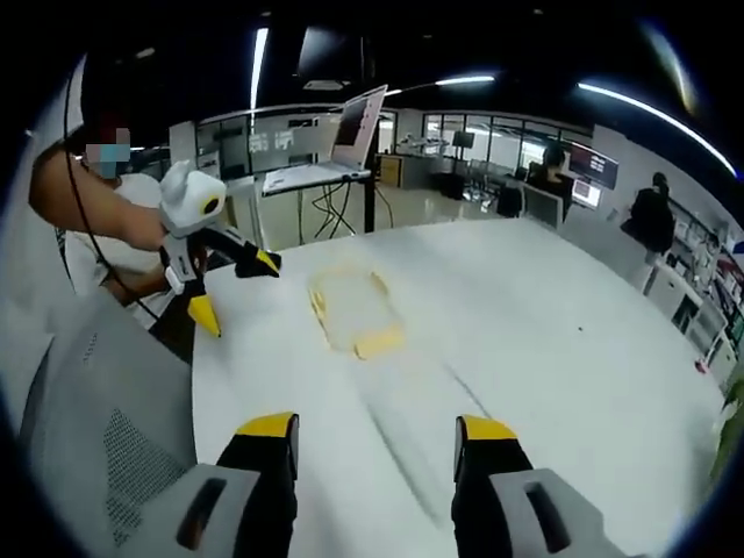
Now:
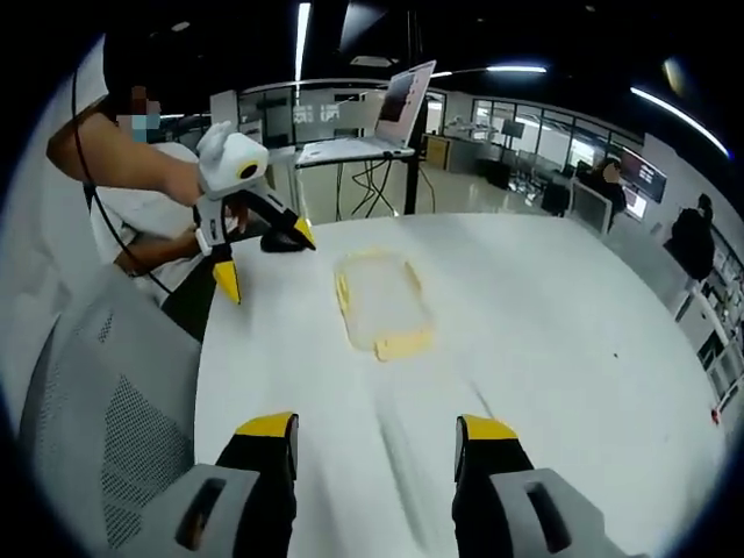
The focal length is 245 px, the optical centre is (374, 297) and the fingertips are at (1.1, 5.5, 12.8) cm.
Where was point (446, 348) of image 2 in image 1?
[421, 342]
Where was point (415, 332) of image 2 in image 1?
[389, 332]
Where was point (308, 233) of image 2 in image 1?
[271, 262]
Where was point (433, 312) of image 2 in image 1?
[402, 314]
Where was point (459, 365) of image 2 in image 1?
[435, 355]
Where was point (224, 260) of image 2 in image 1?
[199, 295]
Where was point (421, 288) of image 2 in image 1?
[389, 294]
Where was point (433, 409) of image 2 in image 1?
[418, 395]
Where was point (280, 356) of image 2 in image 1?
[267, 370]
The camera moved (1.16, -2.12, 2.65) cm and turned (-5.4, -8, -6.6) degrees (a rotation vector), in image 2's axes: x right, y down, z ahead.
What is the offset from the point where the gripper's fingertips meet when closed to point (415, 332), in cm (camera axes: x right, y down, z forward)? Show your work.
Same point in image 1: (389, 332)
Lens distortion: small
Without the rotation = (389, 332) rotated by (5.4, 8, 6.6) degrees = (421, 313)
Disparity in y = 313 - 332 = -19 px
Pixels from centre = 313 - 297 = 16 px
Depth = (focal length * move down - pixels from centre * move ahead) / disparity = (245 * (-2.12) - 16 * 2.65) / (-19) = (-519.4 - 42.4) / (-19) = -561.8 / (-19) = 29.6 cm
Right of the camera = (x - centre x) * depth / focal length = (415 - 374) * 29.6 / 245 = 5.0 cm
Down from the camera = (y - centre y) * depth / focal length = (332 - 297) * 29.6 / 245 = 4.2 cm
From the fingertips = (right, down, depth) - fingertips = (5.0, 4.2, 29.6) - (1.1, 5.5, 12.8) = (3.9, -1.3, 16.8) cm
Between the fingers? no
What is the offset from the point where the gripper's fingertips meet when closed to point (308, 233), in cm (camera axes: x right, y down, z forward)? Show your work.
Same point in image 1: (271, 262)
Lens distortion: too large to triangulate
Depth: about 31.2 cm
Right of the camera: about -8.8 cm
Down from the camera: about -8.6 cm
From the fingertips = (right, down, depth) - fingertips = (-8.8, -8.6, 31.2) - (1.1, 5.5, 12.8) = (-9.9, -14.1, 18.4) cm
Between the fingers? no
